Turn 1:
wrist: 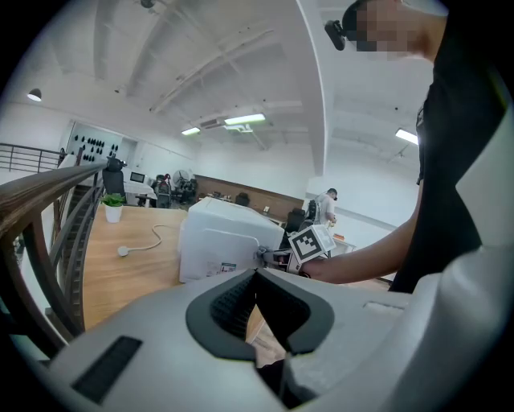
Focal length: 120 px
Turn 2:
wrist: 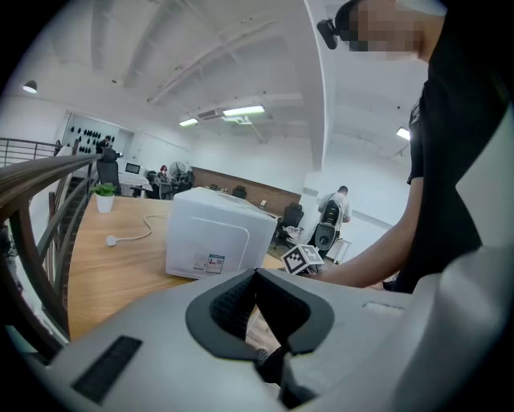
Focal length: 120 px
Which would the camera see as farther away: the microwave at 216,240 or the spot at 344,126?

I think the spot at 344,126.

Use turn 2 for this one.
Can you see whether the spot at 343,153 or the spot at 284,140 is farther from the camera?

The spot at 284,140 lies farther out.

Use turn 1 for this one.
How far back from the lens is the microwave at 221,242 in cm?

34 cm, roughly.

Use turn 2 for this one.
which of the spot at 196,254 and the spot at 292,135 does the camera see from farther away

The spot at 292,135 is more distant.

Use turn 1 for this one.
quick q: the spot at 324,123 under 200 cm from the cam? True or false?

True

